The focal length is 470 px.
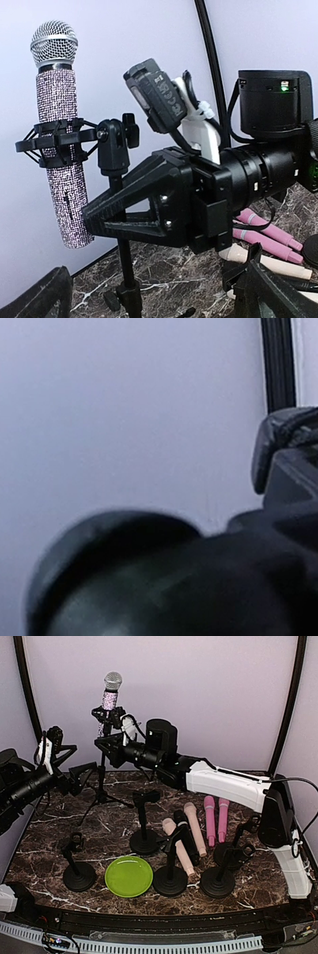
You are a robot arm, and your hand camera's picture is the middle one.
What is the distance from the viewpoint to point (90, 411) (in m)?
0.522

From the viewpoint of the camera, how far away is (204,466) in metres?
0.596

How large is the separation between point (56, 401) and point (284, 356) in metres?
0.303

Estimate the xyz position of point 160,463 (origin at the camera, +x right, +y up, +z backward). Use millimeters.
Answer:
(2, 16, -568)

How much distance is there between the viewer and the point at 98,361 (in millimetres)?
517

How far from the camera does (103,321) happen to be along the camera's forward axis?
513 mm

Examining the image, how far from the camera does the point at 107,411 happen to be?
530 mm

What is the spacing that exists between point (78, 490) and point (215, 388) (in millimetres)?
216

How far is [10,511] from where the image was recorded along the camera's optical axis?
0.497m

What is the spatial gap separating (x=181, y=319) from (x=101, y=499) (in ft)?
0.786

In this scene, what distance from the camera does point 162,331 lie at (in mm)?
545

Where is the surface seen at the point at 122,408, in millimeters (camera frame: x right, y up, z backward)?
(-41, 80, -538)

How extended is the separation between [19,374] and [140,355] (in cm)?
14.2

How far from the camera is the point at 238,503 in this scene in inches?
24.63

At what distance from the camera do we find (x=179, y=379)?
0.564 meters

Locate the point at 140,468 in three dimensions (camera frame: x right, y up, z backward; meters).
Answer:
(-0.022, 0.010, -0.558)
